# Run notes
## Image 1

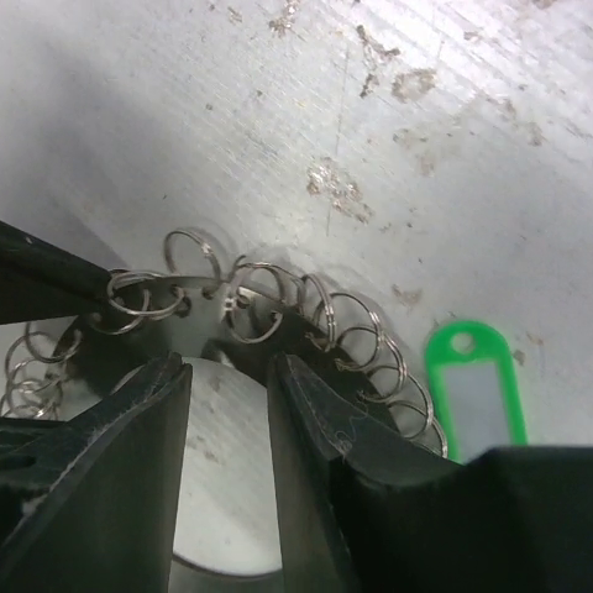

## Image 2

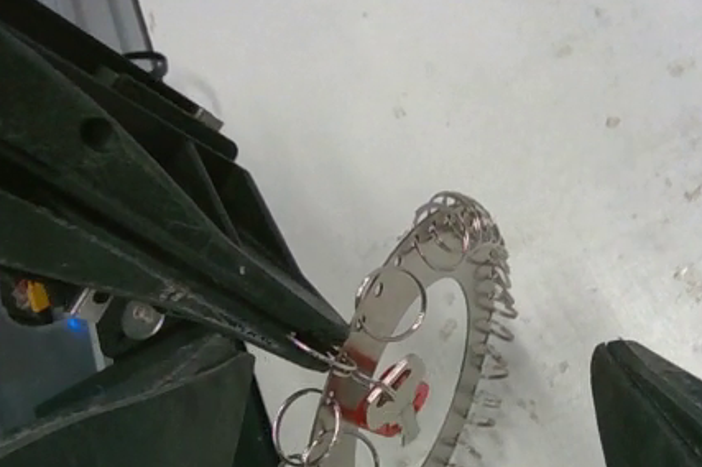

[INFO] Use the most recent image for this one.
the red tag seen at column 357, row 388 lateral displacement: left: 2 centimetres
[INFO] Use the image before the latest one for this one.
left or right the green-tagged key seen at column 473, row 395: right
